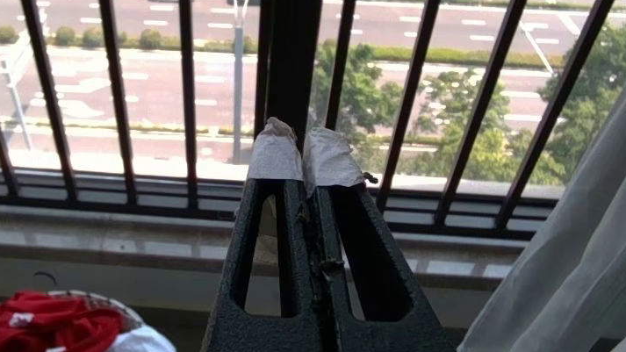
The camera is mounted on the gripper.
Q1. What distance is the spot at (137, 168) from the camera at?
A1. About 1155 millimetres

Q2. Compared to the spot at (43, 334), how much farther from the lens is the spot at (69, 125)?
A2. About 215 millimetres

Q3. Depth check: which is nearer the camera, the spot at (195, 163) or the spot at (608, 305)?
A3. The spot at (608, 305)

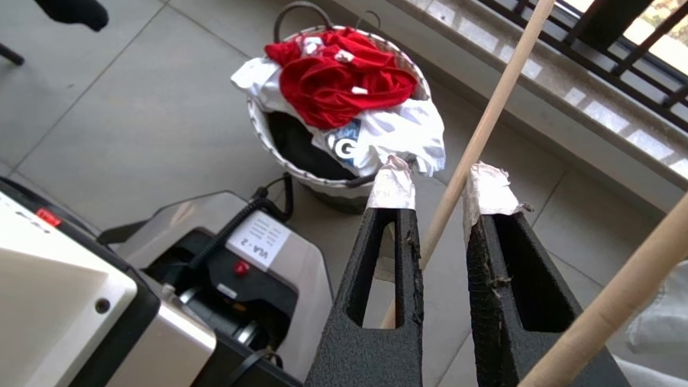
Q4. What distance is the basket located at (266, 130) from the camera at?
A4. About 1049 millimetres

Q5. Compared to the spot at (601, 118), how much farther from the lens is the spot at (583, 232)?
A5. About 205 millimetres

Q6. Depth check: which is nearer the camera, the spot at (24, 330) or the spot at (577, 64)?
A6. The spot at (24, 330)

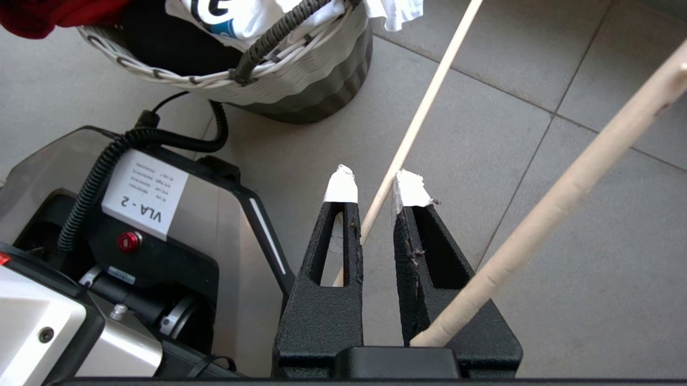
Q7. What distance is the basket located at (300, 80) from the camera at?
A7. About 399 millimetres

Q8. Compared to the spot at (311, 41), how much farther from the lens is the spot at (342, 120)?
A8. About 350 millimetres

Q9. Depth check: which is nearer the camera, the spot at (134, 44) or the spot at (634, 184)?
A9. The spot at (134, 44)

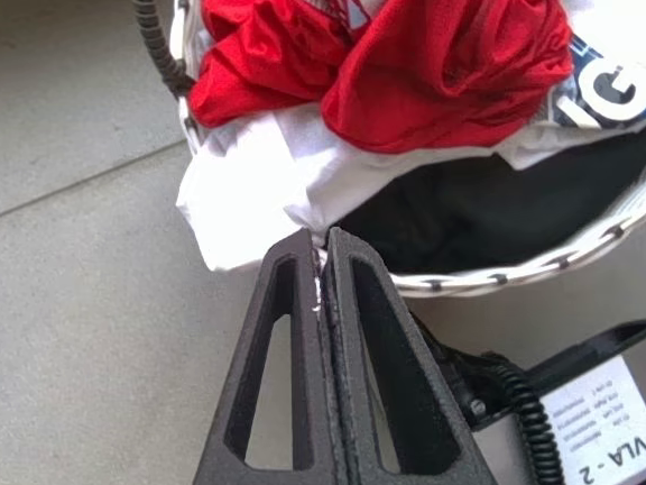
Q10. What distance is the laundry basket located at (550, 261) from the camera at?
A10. About 495 millimetres

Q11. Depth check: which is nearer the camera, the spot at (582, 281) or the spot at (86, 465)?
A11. The spot at (86, 465)

